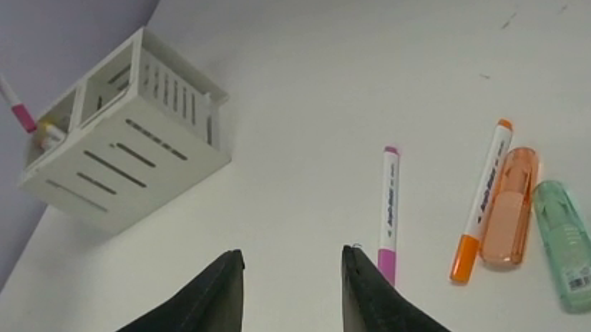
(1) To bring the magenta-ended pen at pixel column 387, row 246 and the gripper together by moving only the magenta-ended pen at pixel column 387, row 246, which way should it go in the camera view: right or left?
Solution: Left.
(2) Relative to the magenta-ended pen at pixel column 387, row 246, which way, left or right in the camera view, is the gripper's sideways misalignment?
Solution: Left.
